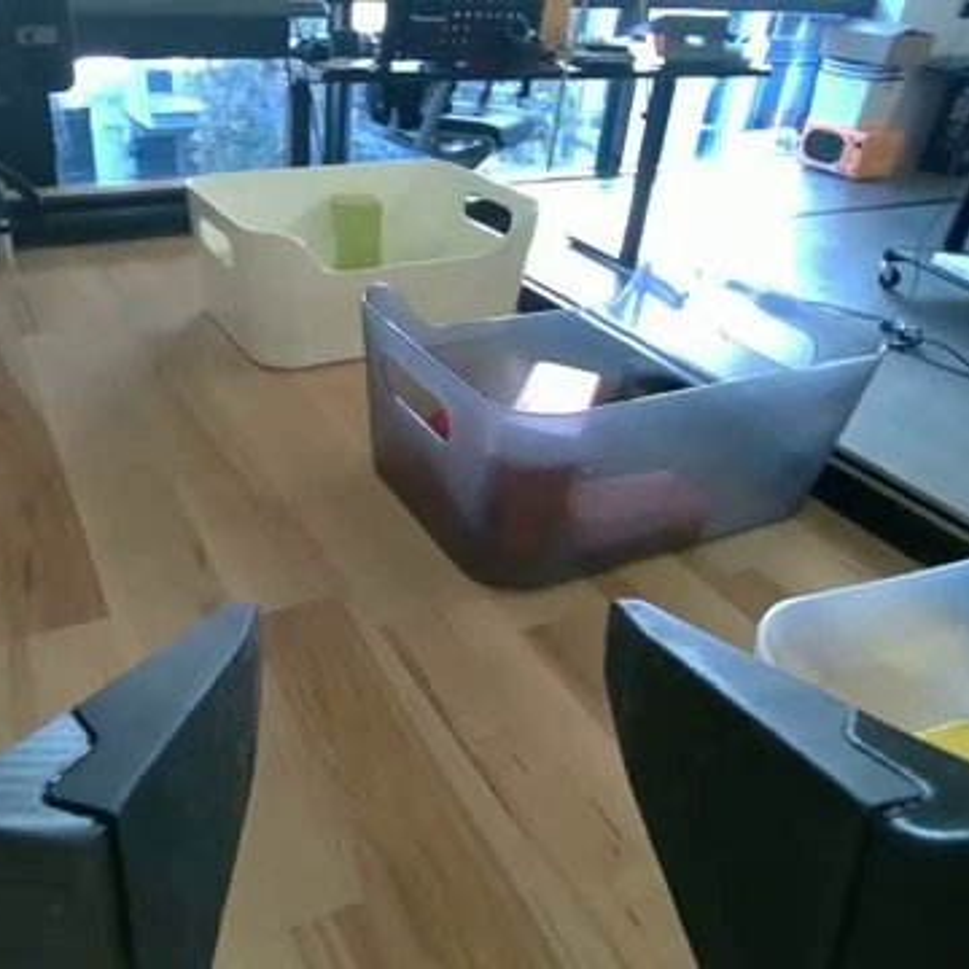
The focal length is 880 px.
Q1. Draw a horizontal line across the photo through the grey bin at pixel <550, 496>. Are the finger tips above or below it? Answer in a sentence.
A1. In the photo, the finger tips are below the grey bin at pixel <550, 496>.

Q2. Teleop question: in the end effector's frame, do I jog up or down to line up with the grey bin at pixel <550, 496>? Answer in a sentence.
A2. Shift down.

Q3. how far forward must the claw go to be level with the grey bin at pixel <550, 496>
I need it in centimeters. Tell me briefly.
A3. Close to 19.8 cm.

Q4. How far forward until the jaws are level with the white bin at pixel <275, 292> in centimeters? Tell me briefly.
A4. Roughly 39.0 cm.

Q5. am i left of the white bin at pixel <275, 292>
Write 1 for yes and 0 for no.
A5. 0

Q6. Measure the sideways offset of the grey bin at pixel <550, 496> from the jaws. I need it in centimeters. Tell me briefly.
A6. Just about 5.7 cm to the right.

